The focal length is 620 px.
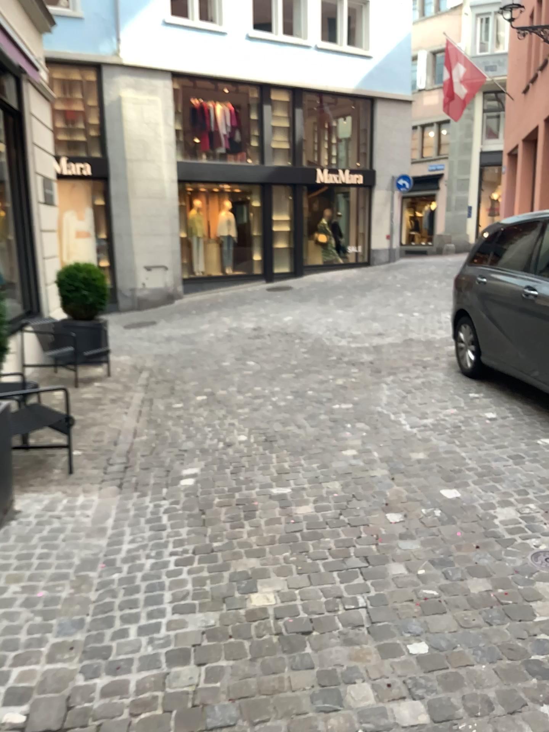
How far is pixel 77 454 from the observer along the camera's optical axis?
14.7ft

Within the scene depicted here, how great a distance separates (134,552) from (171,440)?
1.71m

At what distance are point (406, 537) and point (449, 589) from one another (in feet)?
1.52

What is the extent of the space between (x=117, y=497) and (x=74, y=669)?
1.54m

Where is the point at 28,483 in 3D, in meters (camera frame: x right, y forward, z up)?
(-1.56, 3.94, -0.80)

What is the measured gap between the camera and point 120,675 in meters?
2.13

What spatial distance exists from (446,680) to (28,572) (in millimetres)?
1890

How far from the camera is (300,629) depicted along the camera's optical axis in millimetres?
2293

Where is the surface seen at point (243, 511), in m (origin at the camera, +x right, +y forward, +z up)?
(-0.16, 3.36, -0.83)

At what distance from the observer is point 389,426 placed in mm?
4605

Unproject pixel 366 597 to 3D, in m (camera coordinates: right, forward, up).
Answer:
(0.37, 2.46, -0.95)

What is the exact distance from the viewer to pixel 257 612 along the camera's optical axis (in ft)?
7.94

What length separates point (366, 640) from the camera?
7.23 ft

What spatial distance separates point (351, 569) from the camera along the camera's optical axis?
268cm

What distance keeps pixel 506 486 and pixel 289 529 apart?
4.11 feet

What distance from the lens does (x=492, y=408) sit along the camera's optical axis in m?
4.81

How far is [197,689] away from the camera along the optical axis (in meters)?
2.04
